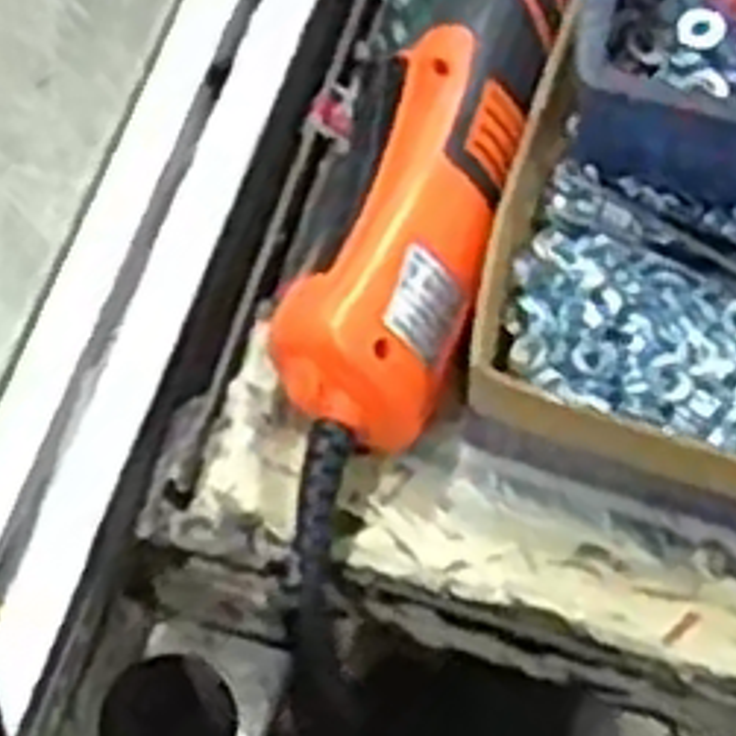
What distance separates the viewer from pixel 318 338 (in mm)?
409

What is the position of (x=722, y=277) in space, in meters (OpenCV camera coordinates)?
(0.093, -0.024, 0.429)

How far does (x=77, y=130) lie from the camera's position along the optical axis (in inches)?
19.56

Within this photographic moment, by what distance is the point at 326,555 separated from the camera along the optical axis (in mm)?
420

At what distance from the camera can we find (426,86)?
439mm

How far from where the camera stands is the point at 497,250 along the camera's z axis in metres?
0.432

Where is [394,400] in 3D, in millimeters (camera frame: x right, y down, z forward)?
(7, 8, 413)

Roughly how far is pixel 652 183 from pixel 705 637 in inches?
4.72

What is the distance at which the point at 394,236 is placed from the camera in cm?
42.3

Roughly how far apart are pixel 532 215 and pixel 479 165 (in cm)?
2.0

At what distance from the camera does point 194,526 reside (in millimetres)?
430

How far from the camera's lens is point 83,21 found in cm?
51.1

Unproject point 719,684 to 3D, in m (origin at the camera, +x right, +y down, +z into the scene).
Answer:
(0.087, 0.078, 0.422)

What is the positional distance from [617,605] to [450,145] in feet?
0.413

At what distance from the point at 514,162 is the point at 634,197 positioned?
0.113 feet

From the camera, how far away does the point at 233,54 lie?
1.722ft

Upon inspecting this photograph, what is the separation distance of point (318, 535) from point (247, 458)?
0.032 metres

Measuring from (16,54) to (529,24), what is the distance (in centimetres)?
16.3
